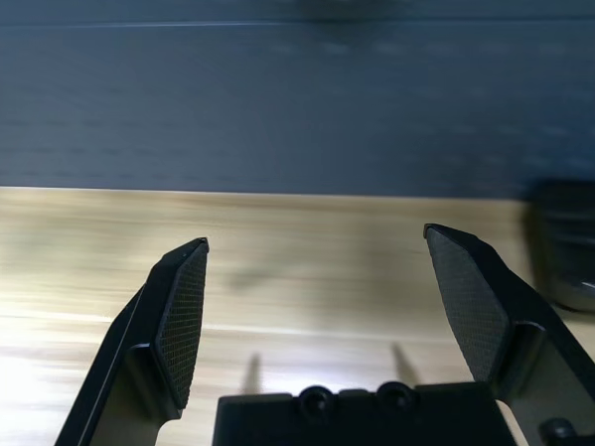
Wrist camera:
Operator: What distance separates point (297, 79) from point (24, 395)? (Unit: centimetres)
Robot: 21.6
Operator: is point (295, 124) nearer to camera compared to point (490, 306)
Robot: Nope.
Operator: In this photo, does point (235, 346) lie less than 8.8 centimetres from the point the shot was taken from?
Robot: Nope.
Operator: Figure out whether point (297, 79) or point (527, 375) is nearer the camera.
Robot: point (527, 375)
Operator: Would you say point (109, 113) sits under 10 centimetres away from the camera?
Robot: Nope.
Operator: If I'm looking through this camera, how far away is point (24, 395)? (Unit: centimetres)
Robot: 20.4
